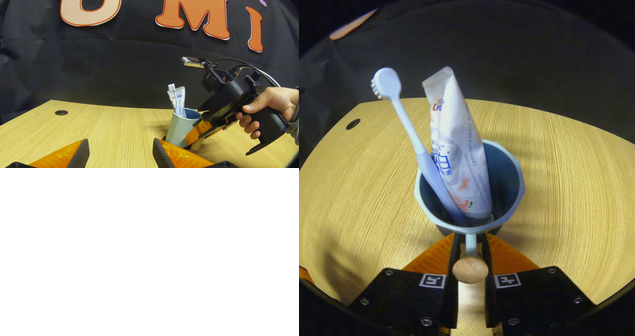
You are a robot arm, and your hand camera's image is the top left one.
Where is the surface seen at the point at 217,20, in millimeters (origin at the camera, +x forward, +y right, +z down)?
(520, 353, -345)

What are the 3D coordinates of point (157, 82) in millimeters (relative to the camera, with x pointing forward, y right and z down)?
(593, 39, -8)

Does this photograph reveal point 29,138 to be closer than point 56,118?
Yes

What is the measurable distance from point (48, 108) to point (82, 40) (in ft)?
1.27

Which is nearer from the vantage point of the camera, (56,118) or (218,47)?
(56,118)

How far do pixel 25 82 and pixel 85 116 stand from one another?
396mm

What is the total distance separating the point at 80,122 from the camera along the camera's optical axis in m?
0.41

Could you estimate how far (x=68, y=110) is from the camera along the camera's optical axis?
48.6 centimetres

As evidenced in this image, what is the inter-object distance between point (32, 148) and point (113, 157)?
0.744 feet

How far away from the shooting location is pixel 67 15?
420 mm

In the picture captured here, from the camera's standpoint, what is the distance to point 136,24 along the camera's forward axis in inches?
19.12

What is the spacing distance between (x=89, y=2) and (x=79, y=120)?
557 millimetres

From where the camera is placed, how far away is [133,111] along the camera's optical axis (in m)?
0.58

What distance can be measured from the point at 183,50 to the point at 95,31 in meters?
0.38

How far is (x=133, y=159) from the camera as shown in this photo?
0.28 metres

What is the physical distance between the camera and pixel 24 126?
275 mm

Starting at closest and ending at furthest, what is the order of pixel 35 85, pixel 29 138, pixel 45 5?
pixel 29 138, pixel 45 5, pixel 35 85

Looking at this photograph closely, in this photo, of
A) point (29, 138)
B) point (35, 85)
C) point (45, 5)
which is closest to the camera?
point (29, 138)

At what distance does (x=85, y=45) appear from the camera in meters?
0.48

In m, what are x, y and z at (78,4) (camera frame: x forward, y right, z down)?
(0.410, -0.278, -0.402)

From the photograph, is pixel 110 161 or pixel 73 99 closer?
pixel 110 161

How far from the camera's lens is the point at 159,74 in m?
0.58

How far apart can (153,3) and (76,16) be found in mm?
332
